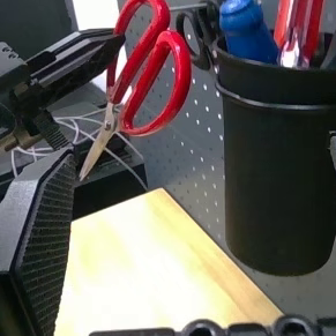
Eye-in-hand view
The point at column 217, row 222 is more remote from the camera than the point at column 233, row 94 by 32 cm.
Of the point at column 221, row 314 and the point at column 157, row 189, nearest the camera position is the point at column 221, row 314.
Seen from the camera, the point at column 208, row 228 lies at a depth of 55 cm.
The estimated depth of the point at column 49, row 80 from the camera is 29 cm.
